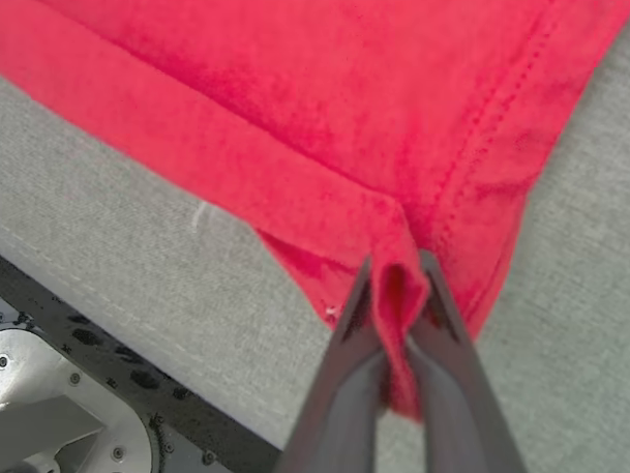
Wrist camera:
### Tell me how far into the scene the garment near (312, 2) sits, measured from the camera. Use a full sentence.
The garment near (312, 2) sits 13.2 centimetres from the camera.

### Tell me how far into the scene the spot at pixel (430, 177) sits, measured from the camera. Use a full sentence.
The spot at pixel (430, 177) sits 12.1 centimetres from the camera.

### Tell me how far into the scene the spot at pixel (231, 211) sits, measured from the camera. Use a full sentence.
The spot at pixel (231, 211) sits 14.2 centimetres from the camera.

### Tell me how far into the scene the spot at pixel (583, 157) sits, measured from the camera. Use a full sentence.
The spot at pixel (583, 157) sits 12.1 centimetres from the camera.

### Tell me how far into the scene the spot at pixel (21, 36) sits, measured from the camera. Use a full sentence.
The spot at pixel (21, 36) sits 16.4 centimetres from the camera.

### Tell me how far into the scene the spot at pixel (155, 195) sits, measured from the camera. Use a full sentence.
The spot at pixel (155, 195) sits 16.1 centimetres from the camera.

